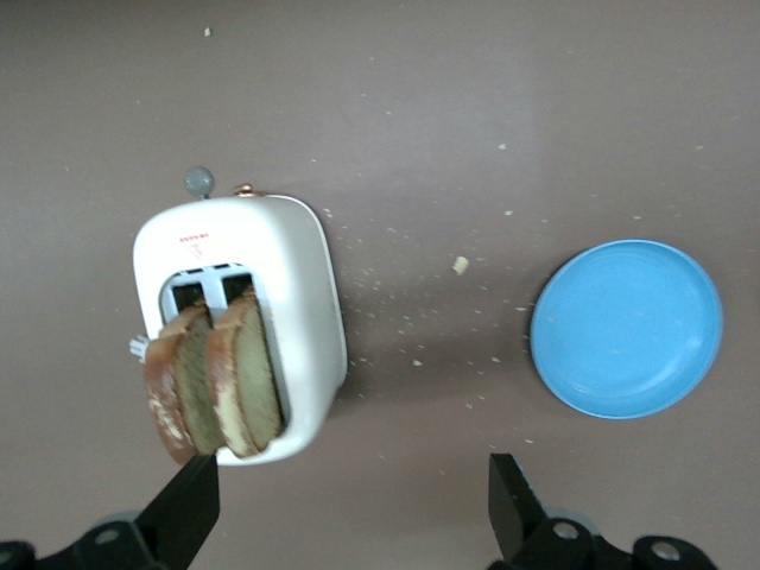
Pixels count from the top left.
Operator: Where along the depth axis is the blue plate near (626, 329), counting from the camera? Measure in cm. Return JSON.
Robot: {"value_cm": 50.7}
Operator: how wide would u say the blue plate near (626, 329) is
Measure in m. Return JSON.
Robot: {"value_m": 0.202}
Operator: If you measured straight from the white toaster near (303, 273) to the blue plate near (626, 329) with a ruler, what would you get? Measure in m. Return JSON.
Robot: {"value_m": 0.362}
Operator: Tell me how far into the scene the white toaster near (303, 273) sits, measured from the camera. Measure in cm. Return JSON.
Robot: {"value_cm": 38.3}
